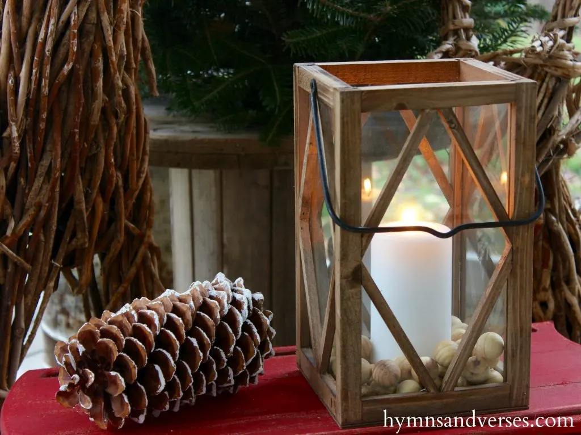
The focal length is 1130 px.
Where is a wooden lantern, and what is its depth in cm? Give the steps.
Pixel: (471, 190)
Opposite edges: (410, 414), (416, 62)
Size in pixels = √((416 − 410)² + (414 − 62)²) = 352 px
Real size ≈ 30.8 cm
Depth = focal length × real size ÷ size in pixels = 1130 × 30.8 ÷ 352 = 98.9 cm
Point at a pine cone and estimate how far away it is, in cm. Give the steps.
Pixel: (166, 352)
Opposite edges: (56, 393), (270, 317)
Size in pixels = √((270 − 56)² + (393 − 317)²) = 227 px
Real size ≈ 20.0 cm
Depth = focal length × real size ÷ size in pixels = 1130 × 20.0 ÷ 227 = 99.6 cm
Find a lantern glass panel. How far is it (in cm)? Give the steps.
Pixel: (431, 207)
Opposite edges: (424, 388), (436, 114)
Size in pixels = √((436 − 424)² + (388 − 114)²) = 274 px
Real size ≈ 24.4 cm
Depth = focal length × real size ÷ size in pixels = 1130 × 24.4 ÷ 274 = 100.6 cm
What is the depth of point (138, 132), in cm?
119.3
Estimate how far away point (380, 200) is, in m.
0.958
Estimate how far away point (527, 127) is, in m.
0.961
